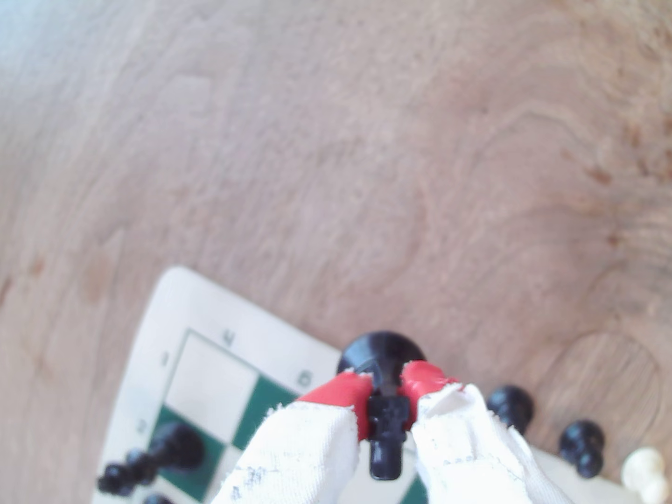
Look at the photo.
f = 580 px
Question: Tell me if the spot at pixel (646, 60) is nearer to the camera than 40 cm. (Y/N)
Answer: Y.

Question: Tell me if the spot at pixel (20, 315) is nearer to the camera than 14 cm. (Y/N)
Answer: N.

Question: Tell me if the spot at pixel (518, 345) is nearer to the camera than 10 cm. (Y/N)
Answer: N.

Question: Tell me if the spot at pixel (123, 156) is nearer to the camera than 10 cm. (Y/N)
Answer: N.

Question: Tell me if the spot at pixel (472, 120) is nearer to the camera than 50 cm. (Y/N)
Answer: Y.

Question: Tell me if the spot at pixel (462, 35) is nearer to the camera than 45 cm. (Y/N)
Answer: Y.

